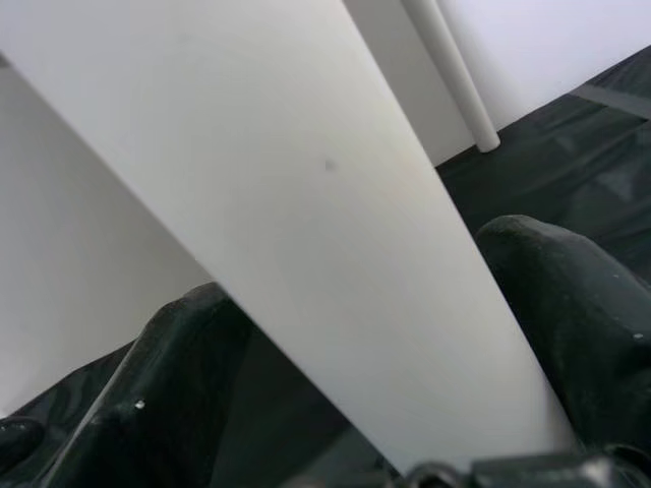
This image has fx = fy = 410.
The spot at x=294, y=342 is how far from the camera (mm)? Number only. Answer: 62
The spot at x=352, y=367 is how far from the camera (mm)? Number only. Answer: 62
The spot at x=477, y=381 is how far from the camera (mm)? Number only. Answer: 63
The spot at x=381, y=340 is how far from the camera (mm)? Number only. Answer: 60
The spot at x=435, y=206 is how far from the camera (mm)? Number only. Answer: 60
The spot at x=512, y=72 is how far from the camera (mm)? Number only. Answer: 547
